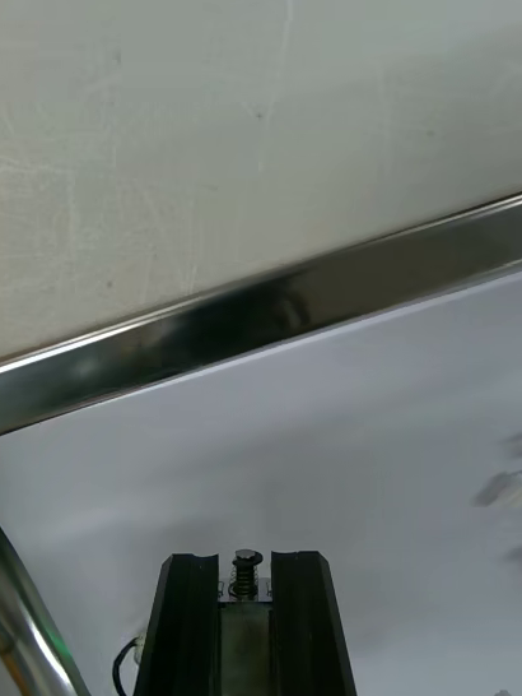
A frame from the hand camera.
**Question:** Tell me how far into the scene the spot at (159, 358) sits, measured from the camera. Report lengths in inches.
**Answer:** 3.4 inches.

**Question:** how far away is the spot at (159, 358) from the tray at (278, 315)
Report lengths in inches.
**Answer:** 0.8 inches.

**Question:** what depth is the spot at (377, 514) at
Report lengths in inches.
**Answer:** 5.1 inches.

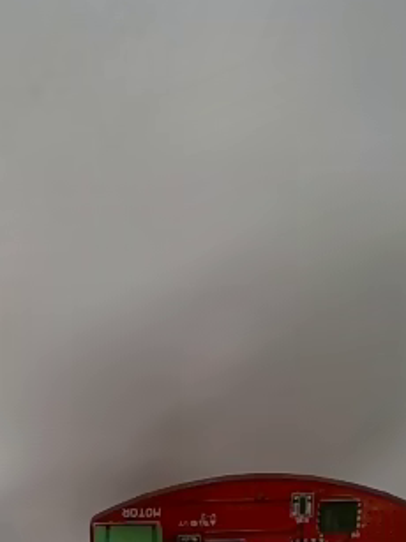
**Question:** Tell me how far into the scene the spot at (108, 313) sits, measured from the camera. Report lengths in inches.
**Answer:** 5.5 inches.

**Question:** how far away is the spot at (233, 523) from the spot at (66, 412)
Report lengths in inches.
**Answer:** 1.8 inches.

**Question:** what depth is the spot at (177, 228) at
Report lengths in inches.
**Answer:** 5.4 inches.

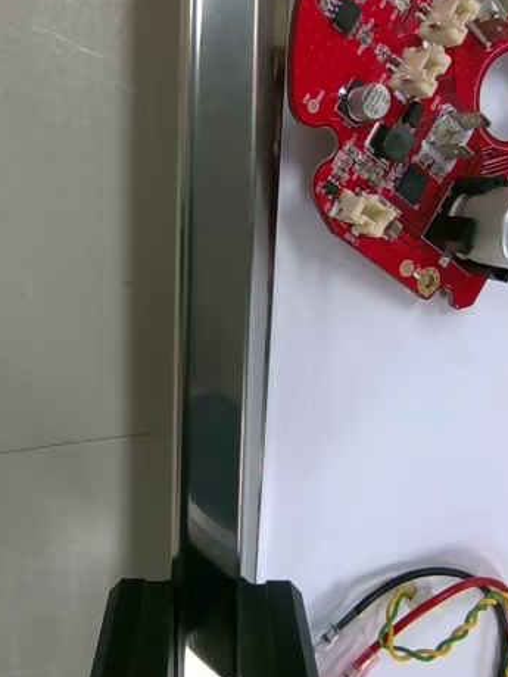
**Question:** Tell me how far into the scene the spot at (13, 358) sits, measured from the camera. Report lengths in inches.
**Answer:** 4.2 inches.

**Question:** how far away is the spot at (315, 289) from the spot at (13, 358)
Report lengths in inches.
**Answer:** 2.5 inches.

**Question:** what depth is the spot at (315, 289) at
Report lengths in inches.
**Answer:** 5.0 inches.

